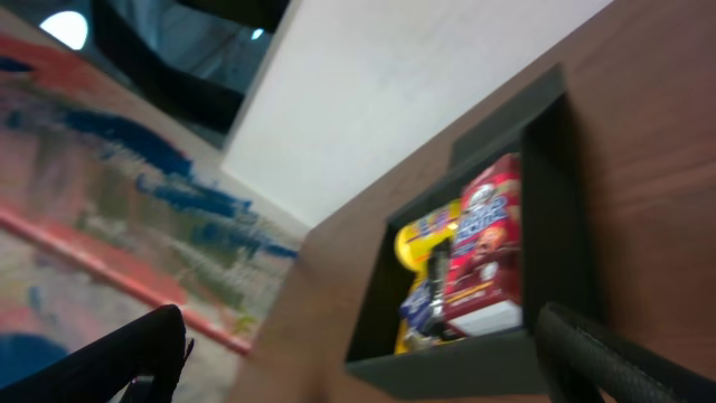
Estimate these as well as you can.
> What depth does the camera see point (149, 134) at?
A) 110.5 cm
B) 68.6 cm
A
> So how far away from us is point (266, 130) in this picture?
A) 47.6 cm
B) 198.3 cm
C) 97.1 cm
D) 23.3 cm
C
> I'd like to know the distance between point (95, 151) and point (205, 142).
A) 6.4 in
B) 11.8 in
B
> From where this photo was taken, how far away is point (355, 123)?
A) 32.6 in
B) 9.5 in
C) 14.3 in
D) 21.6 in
A
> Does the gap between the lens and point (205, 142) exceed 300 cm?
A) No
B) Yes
A
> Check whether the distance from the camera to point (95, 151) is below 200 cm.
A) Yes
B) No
A
